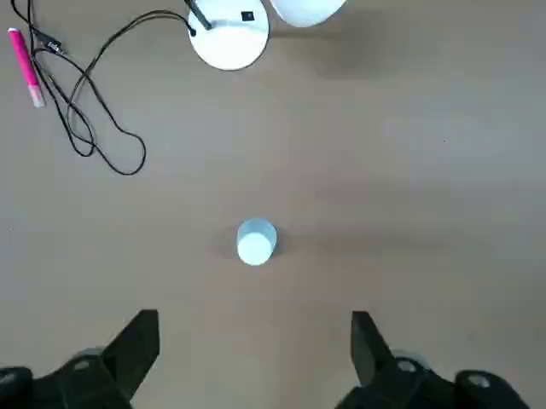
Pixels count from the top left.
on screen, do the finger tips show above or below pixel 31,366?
above

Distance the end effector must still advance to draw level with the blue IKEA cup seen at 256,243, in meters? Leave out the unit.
0.39

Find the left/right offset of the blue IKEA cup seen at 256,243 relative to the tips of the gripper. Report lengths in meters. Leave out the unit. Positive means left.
+0.03

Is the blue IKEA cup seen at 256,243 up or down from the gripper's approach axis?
down

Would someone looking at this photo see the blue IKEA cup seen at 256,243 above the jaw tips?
yes

